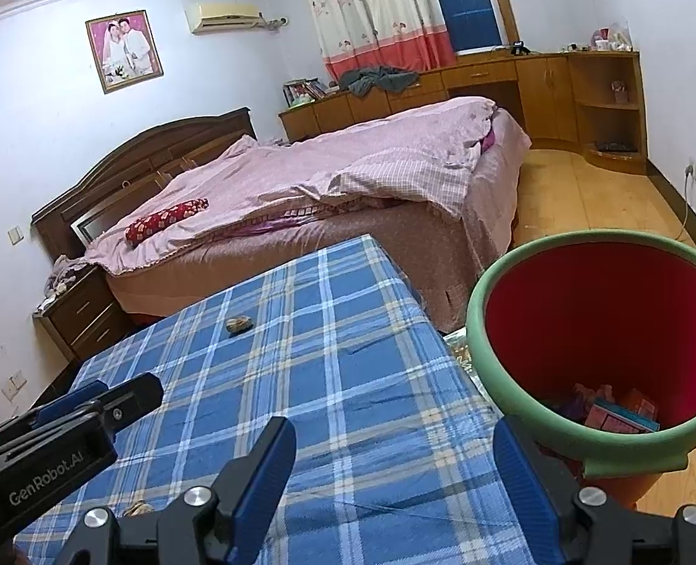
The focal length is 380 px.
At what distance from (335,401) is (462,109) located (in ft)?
5.907

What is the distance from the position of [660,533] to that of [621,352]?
402 millimetres

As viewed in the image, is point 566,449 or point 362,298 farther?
point 362,298

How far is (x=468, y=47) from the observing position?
287.9cm

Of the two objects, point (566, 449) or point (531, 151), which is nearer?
point (566, 449)

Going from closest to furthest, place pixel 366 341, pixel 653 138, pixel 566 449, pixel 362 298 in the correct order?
1. pixel 566 449
2. pixel 366 341
3. pixel 362 298
4. pixel 653 138

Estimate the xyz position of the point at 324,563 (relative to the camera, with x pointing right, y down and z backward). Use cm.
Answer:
(-1.8, 15.8, -17.2)

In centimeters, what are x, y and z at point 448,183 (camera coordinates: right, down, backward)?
(23.4, -24.3, -86.7)

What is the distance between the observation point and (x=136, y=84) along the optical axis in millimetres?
2205

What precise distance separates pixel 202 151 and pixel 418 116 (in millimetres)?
1689

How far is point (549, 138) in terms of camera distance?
99.30 inches

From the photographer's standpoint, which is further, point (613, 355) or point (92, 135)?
point (92, 135)

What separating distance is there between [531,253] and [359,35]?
11.957 ft

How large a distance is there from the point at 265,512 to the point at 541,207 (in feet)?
6.578

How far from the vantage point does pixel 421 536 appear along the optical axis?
0.169 m

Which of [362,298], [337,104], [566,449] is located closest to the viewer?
[566,449]

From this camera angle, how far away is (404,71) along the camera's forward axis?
2.975m

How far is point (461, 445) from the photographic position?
0.696 ft

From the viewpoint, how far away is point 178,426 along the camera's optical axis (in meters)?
0.329

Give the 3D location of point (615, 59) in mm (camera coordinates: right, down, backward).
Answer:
(1609, -1509, -1652)

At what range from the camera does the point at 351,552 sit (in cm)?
17.4

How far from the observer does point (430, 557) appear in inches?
6.16

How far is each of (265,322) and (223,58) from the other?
343.3 cm
